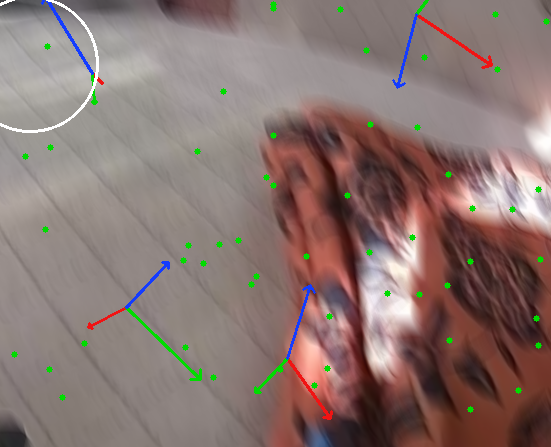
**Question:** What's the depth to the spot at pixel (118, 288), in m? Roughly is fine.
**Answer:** approx. 0.21 m

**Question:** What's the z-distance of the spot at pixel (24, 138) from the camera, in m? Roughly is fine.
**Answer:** approx. 0.27 m

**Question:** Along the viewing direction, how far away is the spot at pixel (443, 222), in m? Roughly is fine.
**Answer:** approx. 0.24 m

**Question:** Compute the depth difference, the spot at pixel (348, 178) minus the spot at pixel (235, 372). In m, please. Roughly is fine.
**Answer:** approx. 0.04 m

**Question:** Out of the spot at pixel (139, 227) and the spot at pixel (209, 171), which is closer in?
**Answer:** the spot at pixel (139, 227)

